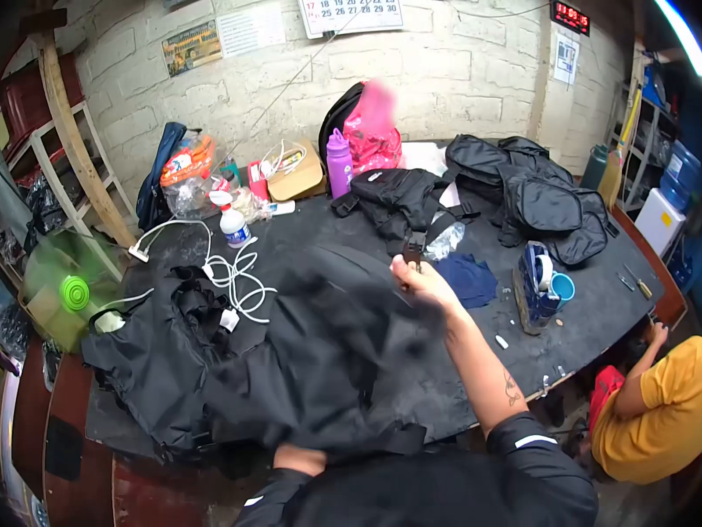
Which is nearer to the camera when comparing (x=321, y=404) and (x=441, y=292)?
(x=321, y=404)

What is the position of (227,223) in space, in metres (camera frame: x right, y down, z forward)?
(-0.366, -0.118, 0.740)

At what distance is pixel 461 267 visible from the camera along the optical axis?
0.68m

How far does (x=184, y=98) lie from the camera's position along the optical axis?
895 millimetres

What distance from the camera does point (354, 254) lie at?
365 mm

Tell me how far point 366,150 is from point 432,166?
247 millimetres

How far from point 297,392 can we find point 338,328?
0.10 m

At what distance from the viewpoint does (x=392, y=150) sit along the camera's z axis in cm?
89.1

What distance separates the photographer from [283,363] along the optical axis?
333mm

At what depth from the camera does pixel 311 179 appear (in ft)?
2.81

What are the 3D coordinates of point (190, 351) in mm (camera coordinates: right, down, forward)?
(-243, 135, 343)

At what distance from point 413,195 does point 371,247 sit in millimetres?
186

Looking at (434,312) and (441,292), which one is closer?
(434,312)

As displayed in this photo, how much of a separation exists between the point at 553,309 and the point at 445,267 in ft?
1.00

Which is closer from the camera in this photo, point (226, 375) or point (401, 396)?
point (226, 375)

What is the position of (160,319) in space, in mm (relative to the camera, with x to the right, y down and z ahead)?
(-316, 93, 362)

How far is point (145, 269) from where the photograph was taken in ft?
2.46

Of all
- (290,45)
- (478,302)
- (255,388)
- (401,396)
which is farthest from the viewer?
(290,45)

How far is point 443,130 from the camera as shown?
1222 mm

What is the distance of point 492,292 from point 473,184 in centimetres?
43.5

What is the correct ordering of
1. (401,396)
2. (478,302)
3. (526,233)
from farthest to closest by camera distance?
1. (526,233)
2. (478,302)
3. (401,396)

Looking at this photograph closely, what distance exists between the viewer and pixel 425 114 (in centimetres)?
117.1

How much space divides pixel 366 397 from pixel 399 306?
0.530 ft
